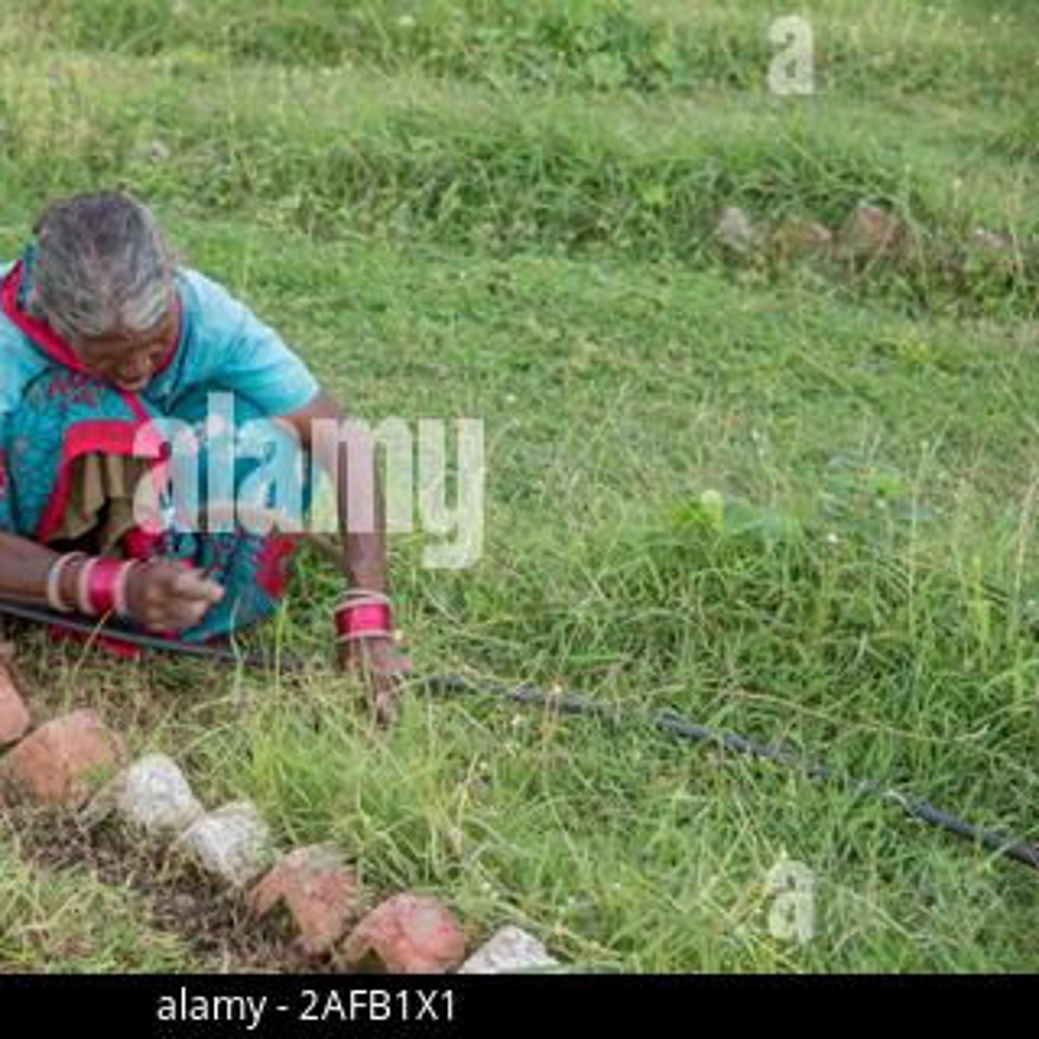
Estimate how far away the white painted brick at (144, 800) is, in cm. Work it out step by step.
Opposite edges: (91, 822), (168, 756)
Physical size ≈ 15.8 cm
Size in pixels = √((168 − 91)² + (822 − 756)²) = 101 px
Focal length ≈ 2090 px
Depth = focal length × physical size ÷ size in pixels = 2090 × 15.8 ÷ 101 = 327.0 cm
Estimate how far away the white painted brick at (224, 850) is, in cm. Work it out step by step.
Opposite edges: (190, 860), (254, 805)
Physical size ≈ 12.7 cm
Size in pixels = √((254 − 190)² + (860 − 805)²) = 84 px
Depth = focal length × physical size ÷ size in pixels = 2090 × 12.7 ÷ 84 = 316.0 cm
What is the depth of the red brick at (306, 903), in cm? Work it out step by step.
Opposite edges: (274, 861), (349, 926)
Physical size ≈ 14.4 cm
Size in pixels = √((349 − 274)² + (926 − 861)²) = 99 px
Depth = focal length × physical size ÷ size in pixels = 2090 × 14.4 ÷ 99 = 304.0 cm
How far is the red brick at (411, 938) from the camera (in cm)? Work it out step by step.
Opposite edges: (340, 945), (466, 951)
Physical size ≈ 17.5 cm
Size in pixels = √((466 − 340)² + (951 − 945)²) = 126 px
Depth = focal length × physical size ÷ size in pixels = 2090 × 17.5 ÷ 126 = 290.3 cm
